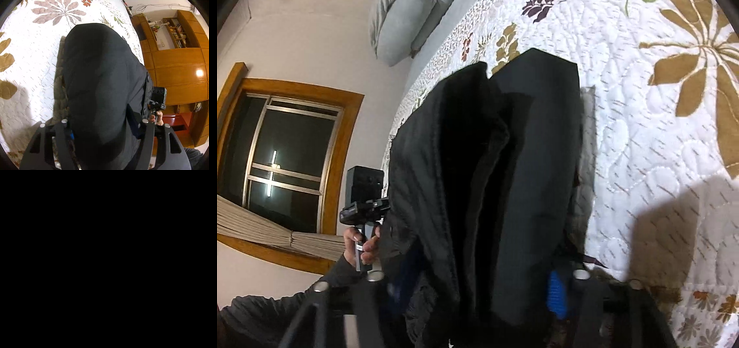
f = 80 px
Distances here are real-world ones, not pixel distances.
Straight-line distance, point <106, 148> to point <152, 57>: 71 inches.
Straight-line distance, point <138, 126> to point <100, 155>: 2 inches.
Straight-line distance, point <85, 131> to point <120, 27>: 18 inches.
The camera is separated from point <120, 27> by 13 inches.
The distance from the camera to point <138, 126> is 3 inches.
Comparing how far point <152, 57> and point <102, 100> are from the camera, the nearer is point <102, 100>.
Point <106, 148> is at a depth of 3 inches.
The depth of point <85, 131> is 3 inches.
